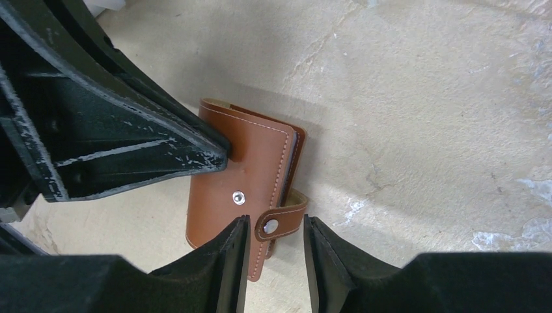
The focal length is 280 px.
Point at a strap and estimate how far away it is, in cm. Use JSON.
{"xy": [286, 214], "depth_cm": 16.9}
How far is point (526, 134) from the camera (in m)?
0.136
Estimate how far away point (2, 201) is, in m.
0.113
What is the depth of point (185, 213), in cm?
24.3
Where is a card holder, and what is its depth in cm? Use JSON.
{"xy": [244, 190], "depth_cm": 17.6}
